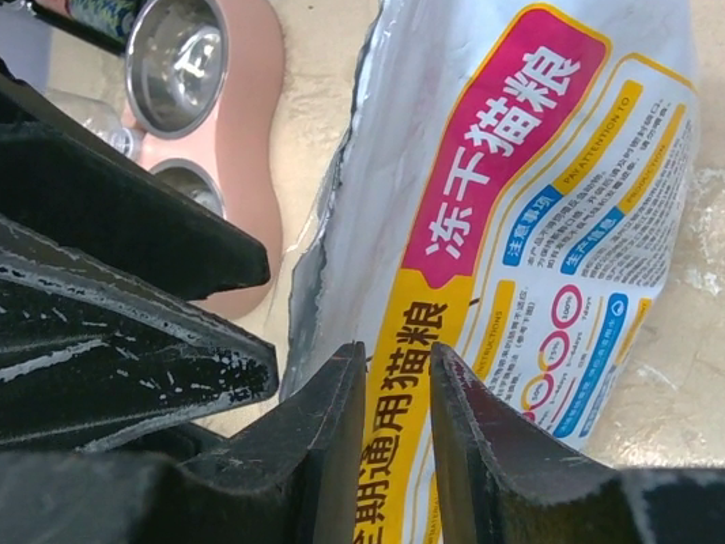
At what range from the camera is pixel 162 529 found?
0.036 m

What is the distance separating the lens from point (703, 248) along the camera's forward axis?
13.54 inches

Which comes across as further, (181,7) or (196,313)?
(181,7)

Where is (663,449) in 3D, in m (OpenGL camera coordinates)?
(0.190, -0.112, -0.359)

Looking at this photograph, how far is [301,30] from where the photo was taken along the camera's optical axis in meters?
0.516

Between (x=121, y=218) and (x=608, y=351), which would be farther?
(x=608, y=351)

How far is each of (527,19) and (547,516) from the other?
141 mm

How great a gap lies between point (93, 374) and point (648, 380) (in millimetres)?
344

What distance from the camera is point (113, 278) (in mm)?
114

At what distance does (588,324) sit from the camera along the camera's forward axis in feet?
0.814

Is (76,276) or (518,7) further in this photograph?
(518,7)

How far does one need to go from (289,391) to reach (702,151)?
1.028 ft

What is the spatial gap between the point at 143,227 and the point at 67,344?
0.165 feet

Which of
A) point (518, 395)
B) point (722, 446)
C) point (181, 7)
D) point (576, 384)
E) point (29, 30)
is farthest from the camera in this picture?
point (29, 30)

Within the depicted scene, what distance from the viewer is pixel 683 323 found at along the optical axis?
0.351 meters

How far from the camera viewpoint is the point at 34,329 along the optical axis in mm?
110

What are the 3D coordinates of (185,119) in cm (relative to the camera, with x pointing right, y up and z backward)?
(-15.9, 13.8, -54.7)

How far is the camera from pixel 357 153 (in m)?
0.142

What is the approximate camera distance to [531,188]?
0.185 metres

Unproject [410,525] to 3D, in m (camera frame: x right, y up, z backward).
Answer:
(0.017, -0.090, -0.207)

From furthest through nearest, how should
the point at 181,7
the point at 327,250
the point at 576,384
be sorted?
1. the point at 181,7
2. the point at 576,384
3. the point at 327,250

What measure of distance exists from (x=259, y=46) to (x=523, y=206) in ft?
1.279

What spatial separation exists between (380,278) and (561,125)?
7.1cm
